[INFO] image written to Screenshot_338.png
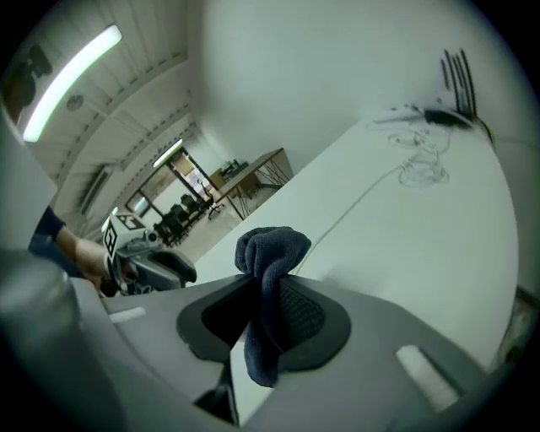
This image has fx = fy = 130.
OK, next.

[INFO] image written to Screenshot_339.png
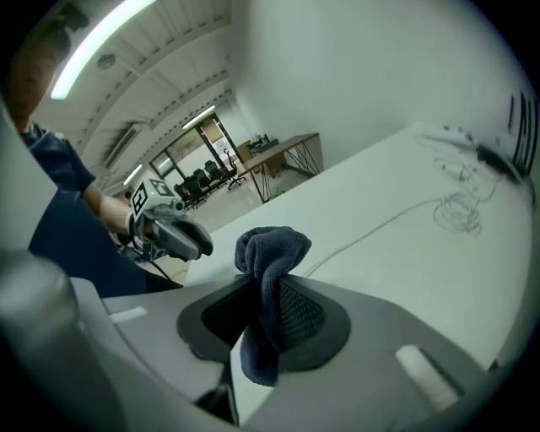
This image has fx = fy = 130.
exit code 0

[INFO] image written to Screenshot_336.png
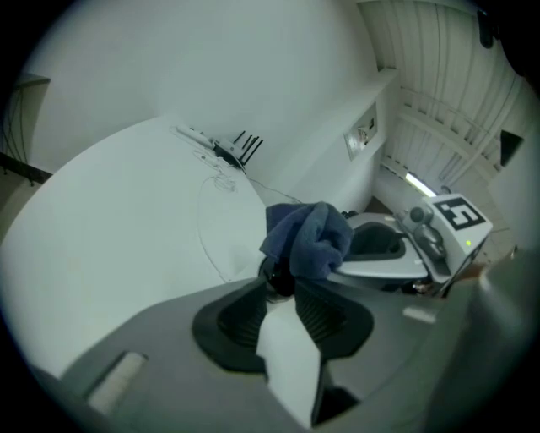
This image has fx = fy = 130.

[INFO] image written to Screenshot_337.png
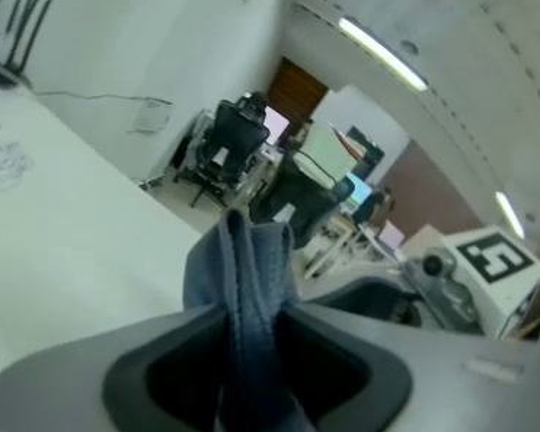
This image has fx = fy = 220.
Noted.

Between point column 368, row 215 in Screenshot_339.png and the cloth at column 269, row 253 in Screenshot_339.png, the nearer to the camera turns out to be the cloth at column 269, row 253 in Screenshot_339.png.
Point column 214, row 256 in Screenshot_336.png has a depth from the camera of 20 cm.
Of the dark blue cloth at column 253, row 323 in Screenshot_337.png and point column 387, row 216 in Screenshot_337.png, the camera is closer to the dark blue cloth at column 253, row 323 in Screenshot_337.png.
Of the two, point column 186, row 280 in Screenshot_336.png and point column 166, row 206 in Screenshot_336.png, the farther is point column 166, row 206 in Screenshot_336.png.
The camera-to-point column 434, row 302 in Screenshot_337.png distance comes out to 15 cm.
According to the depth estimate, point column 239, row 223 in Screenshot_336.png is 33 cm from the camera.
